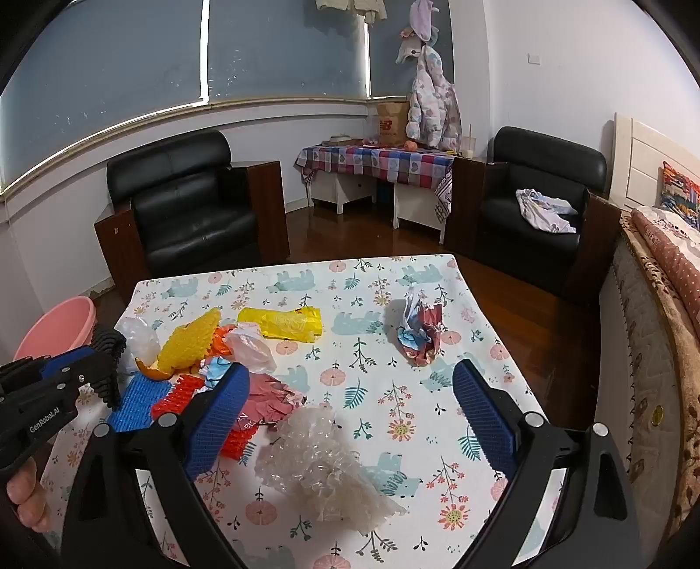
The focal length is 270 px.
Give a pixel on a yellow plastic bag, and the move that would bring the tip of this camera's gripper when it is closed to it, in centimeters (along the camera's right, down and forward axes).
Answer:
(285, 324), offset (-6.9, 0.0, 14.0)

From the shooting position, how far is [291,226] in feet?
6.301

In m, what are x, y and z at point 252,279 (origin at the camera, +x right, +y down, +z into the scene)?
(-0.141, -0.013, 0.367)

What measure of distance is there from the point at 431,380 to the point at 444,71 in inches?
85.62

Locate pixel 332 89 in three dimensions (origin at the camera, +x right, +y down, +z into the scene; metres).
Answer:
(-0.169, -1.758, 1.903)

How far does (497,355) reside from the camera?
0.236m

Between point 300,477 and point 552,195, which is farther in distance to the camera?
point 552,195

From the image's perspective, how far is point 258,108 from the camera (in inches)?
60.70

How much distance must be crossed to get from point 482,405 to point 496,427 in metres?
0.013

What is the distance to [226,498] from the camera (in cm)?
13.5

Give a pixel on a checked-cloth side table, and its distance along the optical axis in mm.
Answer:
(376,162), 1588 mm

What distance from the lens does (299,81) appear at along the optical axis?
1.657 meters

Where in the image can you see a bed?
[656, 307]

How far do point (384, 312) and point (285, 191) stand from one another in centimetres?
205.1

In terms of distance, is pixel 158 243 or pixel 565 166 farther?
pixel 565 166

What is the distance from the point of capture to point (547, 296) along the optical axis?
3.596ft

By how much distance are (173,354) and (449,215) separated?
144.8cm

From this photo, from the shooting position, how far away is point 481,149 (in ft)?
5.152

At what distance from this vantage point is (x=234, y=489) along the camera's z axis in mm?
142

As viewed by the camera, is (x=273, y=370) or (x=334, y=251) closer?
(x=273, y=370)
